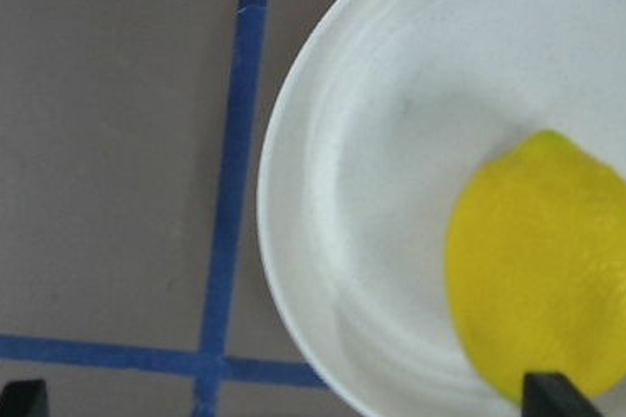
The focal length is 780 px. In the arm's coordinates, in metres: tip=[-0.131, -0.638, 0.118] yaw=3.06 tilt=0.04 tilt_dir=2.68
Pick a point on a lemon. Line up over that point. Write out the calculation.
Lemon: at (551, 252)
Going straight down, the gripper lands at: (243, 225)
Error right in the picture ≈ 0.088 m
Error up in the picture ≈ 0.006 m (measured parallel to the ground, though from here the point appears below the landing spot)
Picture right, in the arm's axes = (cos(yaw), sin(yaw)) = (cos(3.06), sin(3.06)) = (-0.997, 0.082)
Picture up, in the arm's axes = (-sin(yaw), cos(yaw)) = (-0.082, -0.997)
Move = error right * picture right + error up * picture up = 0.088 * (-0.997, 0.082) + 0.006 * (-0.082, -0.997) = (-0.088, 0.001) m
New position = tip + move = (-0.131, -0.638) + (-0.088, 0.001) = (-0.219, -0.637) m
Length of the move = sqrt((-0.088)^2 + 0.001^2) = 0.088 m
Lined up before the move (within 0.02 m)? 0.088 >= 0.02, so no
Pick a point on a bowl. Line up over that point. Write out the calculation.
Bowl: at (584, 12)
Going straight down, the gripper lands at: (243, 225)
Error right in the picture ≈ 0.119 m
Error up in the picture ≈ 0.076 m
Picture right, in the arm's axes = (cos(yaw), sin(yaw)) = (cos(3.06), sin(3.06)) = (-0.997, 0.082)
Picture up, in the arm's axes = (-sin(yaw), cos(yaw)) = (-0.082, -0.997)
Move = error right * picture right + error up * picture up = 0.119 * (-0.997, 0.082) + 0.076 * (-0.082, -0.997) = (-0.125, -0.066) m
New position = tip + move = (-0.131, -0.638) + (-0.125, -0.066) = (-0.256, -0.704) m
Length of the move = sqrt((-0.125)^2 + (-0.066)^2) = 0.141 m
Lined up before the move (within 0.02 m)? 0.141 >= 0.02, so no
